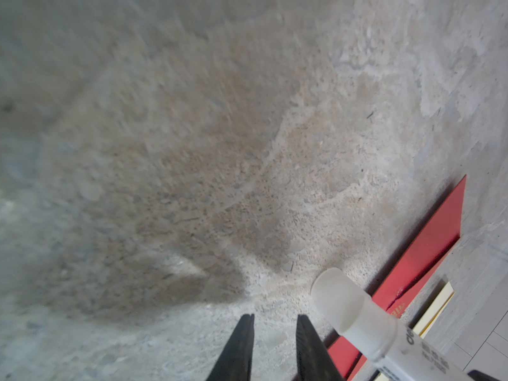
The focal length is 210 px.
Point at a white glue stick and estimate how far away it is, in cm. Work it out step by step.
Pixel: (401, 355)
Endpoints: (368, 359), (400, 321)
Span in the image = √((400 − 368)² + (359 − 321)²) = 50 px
Physical span ≈ 2.3 cm
Distance = focal length × physical span ÷ span in the image = 210 × 2.3 ÷ 50 = 9.7 cm
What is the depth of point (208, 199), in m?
0.07
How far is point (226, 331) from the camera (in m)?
0.10
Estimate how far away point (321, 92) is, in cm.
8.2
